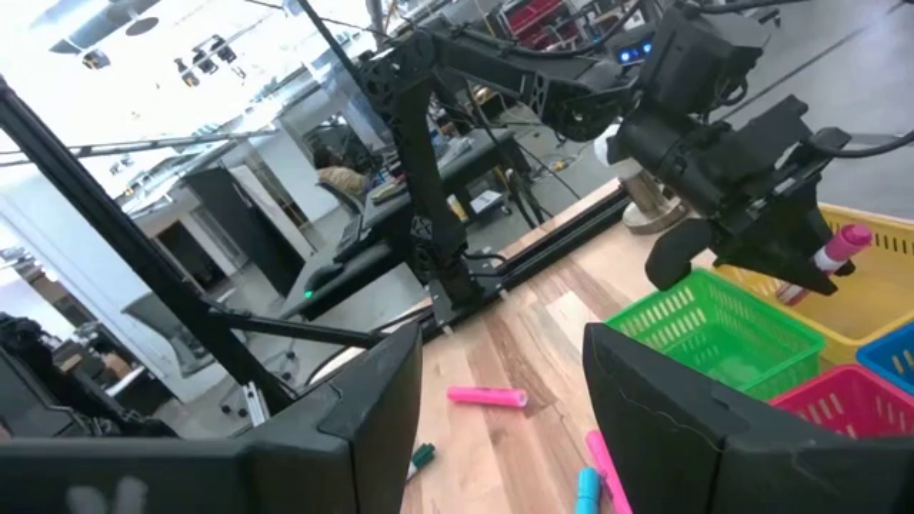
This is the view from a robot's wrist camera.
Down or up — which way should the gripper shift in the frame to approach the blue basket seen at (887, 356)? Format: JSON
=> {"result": "down"}
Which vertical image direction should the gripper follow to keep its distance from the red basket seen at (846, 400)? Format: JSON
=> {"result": "up"}
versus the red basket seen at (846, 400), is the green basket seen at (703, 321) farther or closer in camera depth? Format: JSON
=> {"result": "farther"}
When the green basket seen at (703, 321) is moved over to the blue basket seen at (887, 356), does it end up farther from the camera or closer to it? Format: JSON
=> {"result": "closer"}
